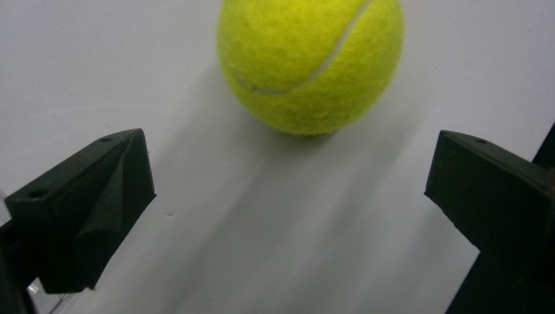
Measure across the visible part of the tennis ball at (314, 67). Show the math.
Physical size ≈ 5.7 cm
Edge pixels: (221, 67), (394, 67)
Size in the image = 394 − 221 = 173 px
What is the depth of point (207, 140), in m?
0.13
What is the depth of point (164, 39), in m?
0.15
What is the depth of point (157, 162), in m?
0.13
